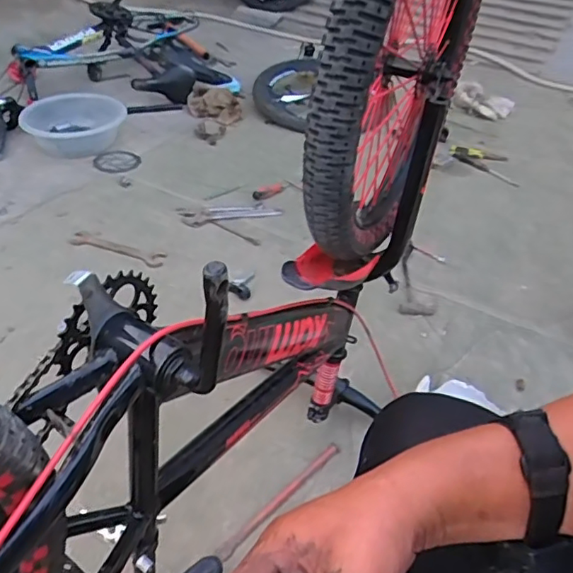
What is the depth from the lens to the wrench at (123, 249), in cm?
144.9
